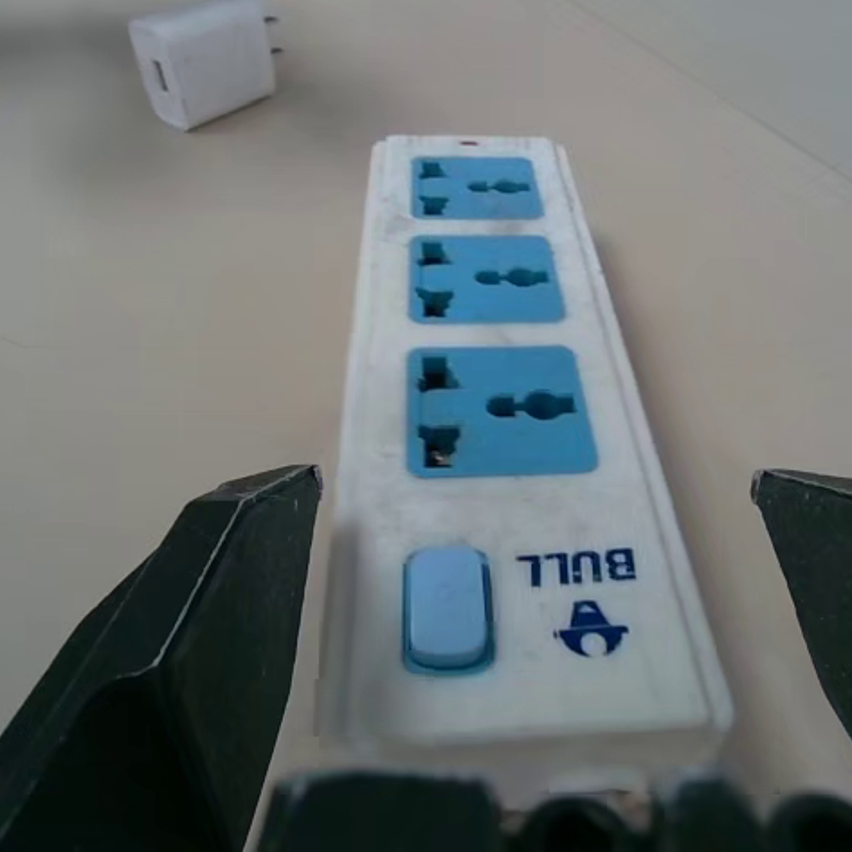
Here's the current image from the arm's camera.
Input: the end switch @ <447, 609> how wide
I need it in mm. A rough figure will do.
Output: 11
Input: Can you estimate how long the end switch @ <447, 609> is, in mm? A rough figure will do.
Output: 17
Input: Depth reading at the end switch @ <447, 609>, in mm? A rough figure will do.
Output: 93
